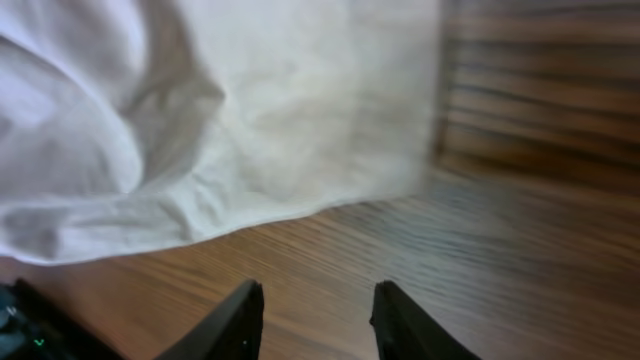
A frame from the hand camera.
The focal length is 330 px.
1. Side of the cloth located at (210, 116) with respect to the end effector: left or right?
Left!
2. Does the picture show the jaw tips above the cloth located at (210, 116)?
No.
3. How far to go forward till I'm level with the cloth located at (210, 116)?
Approximately 8.0 centimetres.
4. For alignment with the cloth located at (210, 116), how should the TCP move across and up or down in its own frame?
Left: 5.1 centimetres; up: 3.4 centimetres.
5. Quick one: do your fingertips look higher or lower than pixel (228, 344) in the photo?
Higher.
